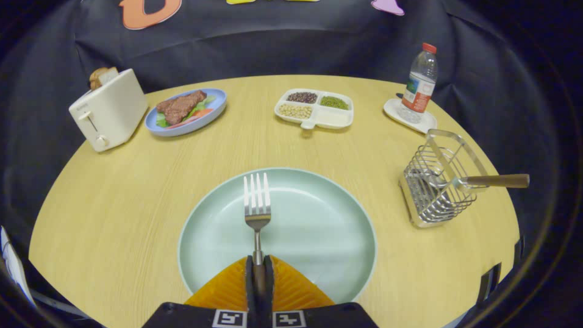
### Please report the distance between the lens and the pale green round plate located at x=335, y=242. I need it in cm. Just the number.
19.2

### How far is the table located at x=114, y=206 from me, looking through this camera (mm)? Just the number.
205

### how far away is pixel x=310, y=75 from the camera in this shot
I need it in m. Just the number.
0.601

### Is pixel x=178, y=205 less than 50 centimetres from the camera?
Yes.

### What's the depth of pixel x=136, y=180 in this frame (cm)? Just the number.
24.9

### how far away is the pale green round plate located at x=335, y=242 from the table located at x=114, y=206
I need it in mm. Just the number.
323

